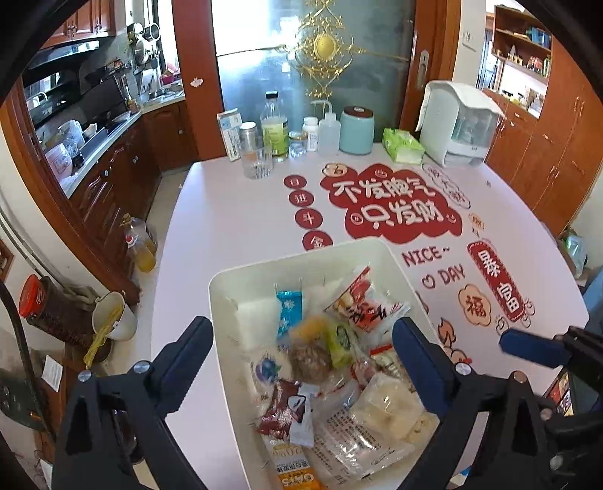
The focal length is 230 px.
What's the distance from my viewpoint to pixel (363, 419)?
That's 177mm.

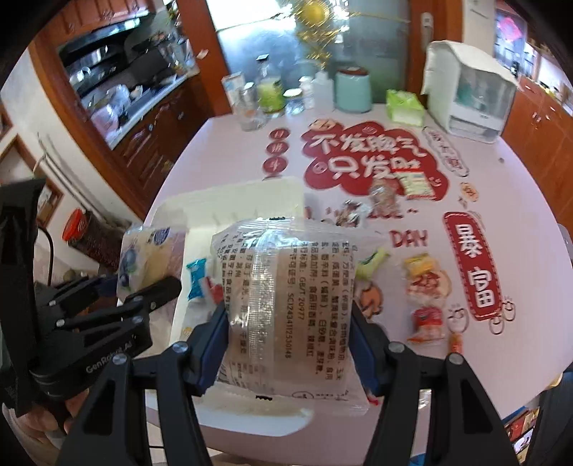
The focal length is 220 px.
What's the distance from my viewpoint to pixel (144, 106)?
That's 1061mm.

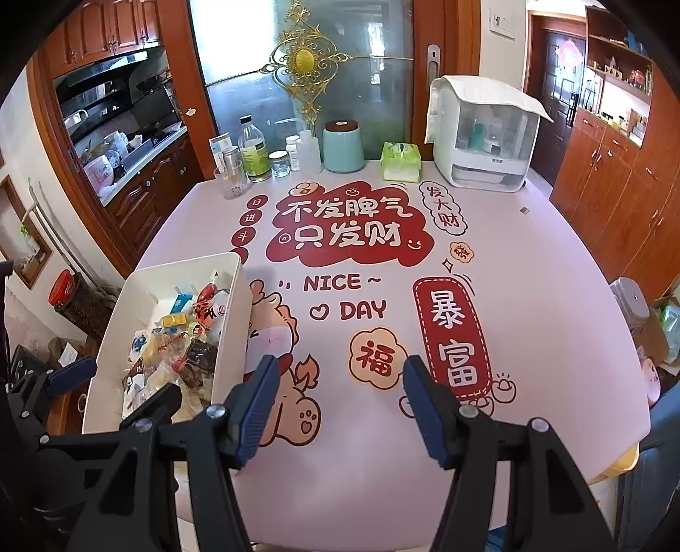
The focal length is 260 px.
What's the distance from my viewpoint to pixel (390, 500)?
That's 222mm.

